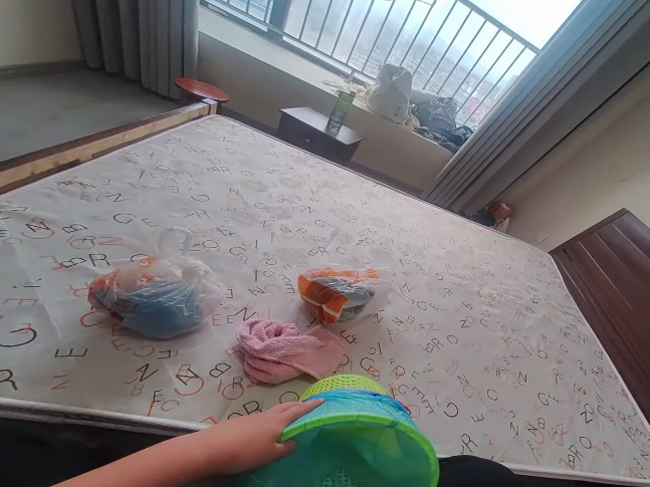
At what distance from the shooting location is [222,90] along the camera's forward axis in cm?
203.1

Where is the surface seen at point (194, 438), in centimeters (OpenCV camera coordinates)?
(-14.6, 29.1, 34.7)

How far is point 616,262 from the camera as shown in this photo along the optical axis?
1.294 meters

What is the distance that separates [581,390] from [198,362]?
1.220 m

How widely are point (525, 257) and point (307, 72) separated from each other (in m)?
2.100

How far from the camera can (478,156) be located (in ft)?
6.971

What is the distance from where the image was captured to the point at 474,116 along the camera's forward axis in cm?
246.5

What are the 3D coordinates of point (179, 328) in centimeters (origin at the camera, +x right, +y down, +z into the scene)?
(-27.1, 21.9, 64.1)

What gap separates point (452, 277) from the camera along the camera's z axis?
1181mm

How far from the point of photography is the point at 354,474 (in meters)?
0.456

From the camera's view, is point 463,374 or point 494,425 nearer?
point 494,425

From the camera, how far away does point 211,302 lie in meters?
0.673

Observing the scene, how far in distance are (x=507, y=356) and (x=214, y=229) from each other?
106.5 centimetres

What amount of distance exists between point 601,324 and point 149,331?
67.60 inches

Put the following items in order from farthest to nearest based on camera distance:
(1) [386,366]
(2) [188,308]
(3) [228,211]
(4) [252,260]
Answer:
(3) [228,211] → (4) [252,260] → (1) [386,366] → (2) [188,308]

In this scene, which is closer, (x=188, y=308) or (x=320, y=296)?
(x=188, y=308)

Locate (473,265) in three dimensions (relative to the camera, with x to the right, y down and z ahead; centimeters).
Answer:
(67.5, 12.8, 131.8)

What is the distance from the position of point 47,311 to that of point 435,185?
221.7 cm

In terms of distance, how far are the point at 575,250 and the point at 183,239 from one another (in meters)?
1.954

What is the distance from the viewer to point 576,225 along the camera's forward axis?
184.7 cm

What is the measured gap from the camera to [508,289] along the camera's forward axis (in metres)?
1.250

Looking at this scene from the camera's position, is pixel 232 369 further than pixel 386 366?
No

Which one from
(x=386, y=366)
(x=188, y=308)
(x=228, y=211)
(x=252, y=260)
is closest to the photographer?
(x=188, y=308)
